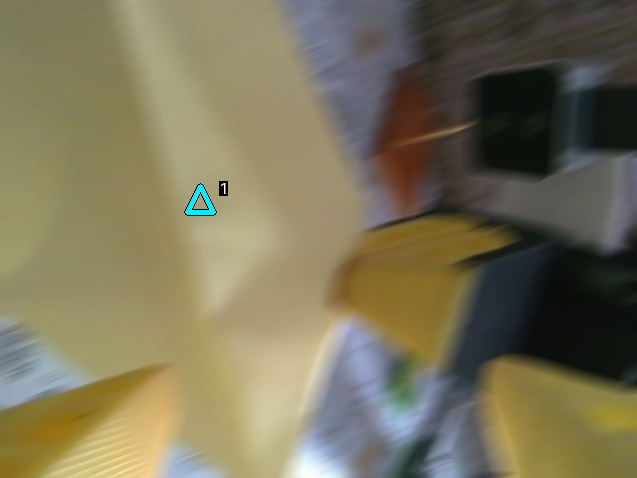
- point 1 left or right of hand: Left
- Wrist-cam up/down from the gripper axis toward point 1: Up
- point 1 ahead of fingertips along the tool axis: 0.6 inches
